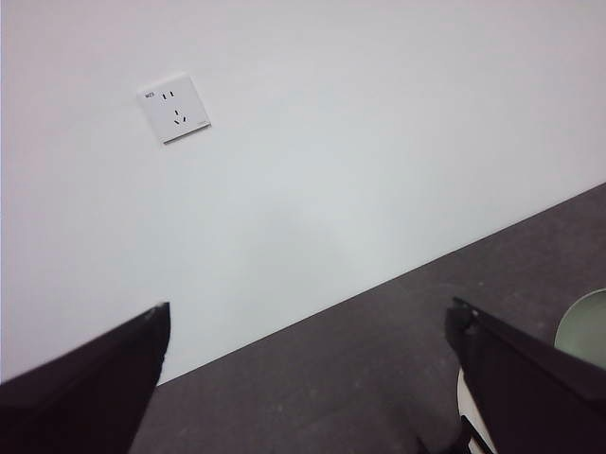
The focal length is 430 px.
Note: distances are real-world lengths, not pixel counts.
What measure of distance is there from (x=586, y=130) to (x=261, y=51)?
74.0 cm

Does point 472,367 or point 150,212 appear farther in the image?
point 150,212

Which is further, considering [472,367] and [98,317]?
[98,317]

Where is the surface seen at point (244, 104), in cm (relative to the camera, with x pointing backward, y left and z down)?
(-78.3, 11.9, -22.4)

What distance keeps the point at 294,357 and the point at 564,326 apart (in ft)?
1.607

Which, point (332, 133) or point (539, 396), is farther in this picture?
point (332, 133)

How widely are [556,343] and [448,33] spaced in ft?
1.897

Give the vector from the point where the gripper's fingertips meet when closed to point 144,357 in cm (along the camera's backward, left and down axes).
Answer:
(2.1, 4.3, 0.7)

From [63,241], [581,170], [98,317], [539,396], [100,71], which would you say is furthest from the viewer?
[581,170]

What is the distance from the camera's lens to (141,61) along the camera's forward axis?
72.7 cm

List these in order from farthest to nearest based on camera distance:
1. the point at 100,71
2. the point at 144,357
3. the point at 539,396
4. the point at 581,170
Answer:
the point at 581,170 > the point at 100,71 > the point at 144,357 > the point at 539,396

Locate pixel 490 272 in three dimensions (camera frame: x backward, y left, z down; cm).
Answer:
(-90.4, -37.9, 9.5)

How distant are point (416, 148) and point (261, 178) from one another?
12.66 inches

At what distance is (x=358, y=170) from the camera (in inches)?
34.32

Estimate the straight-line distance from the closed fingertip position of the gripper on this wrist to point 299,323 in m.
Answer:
0.847

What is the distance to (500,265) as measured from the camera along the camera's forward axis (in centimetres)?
91.2

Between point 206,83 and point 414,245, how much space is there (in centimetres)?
55.2

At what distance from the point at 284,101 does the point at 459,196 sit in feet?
1.436

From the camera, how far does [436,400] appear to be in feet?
2.292

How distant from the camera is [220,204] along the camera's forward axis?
83.5 cm

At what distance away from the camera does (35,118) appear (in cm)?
72.1

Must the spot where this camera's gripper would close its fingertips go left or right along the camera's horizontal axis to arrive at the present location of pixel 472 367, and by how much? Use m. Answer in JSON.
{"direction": "right", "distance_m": 0.044}

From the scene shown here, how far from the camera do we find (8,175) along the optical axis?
73.8cm

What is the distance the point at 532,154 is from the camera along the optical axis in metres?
0.954

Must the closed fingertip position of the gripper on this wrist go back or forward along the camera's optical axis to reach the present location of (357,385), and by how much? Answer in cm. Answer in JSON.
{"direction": "forward", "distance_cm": 63.7}

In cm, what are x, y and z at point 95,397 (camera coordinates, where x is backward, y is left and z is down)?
(-9.2, 4.6, 3.6)

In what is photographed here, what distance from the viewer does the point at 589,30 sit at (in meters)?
0.883
